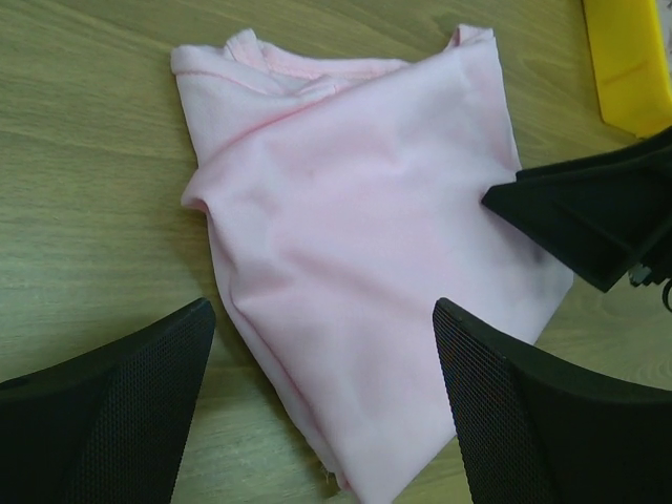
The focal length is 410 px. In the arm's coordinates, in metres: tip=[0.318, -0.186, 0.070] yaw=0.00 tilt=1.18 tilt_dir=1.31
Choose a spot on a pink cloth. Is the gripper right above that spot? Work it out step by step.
Pink cloth: pixel (341, 179)
Spot straight below the gripper: (285, 315)
Error right in the image: about 0.029 m
Error up in the image: about 0.069 m
Image right, in the arm's axes = (cos(yaw), sin(yaw)) = (cos(0.00), sin(0.00)) = (1.000, 0.000)
Image up, in the arm's axes = (-sin(yaw), cos(yaw)) = (0.000, 1.000)
Move = error right * image right + error up * image up = 0.029 * (1.000, 0.000) + 0.069 * (0.000, 1.000) = (0.029, 0.069) m
Target = tip + move = (0.318, -0.186) + (0.029, 0.069) = (0.347, -0.117) m
Distance to move = sqrt(0.029^2 + 0.069^2) = 0.075 m
Lined up (within 0.02 m)? 0.075 >= 0.02, so no
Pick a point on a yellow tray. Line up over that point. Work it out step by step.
Yellow tray: pixel (628, 49)
Spot straight below the gripper: (285, 315)
Error right in the image: about 0.335 m
Error up in the image: about 0.262 m
Image right, in the arm's axes = (cos(yaw), sin(yaw)) = (cos(0.00), sin(0.00)) = (1.000, 0.000)
Image up, in the arm's axes = (-sin(yaw), cos(yaw)) = (0.000, 1.000)
Move = error right * image right + error up * image up = 0.335 * (1.000, 0.000) + 0.262 * (0.000, 1.000) = (0.335, 0.262) m
Target = tip + move = (0.318, -0.186) + (0.335, 0.262) = (0.653, 0.076) m
Distance to move = sqrt(0.335^2 + 0.262^2) = 0.425 m
Lined up before moving (within 0.02 m)? 0.425 >= 0.02, so no
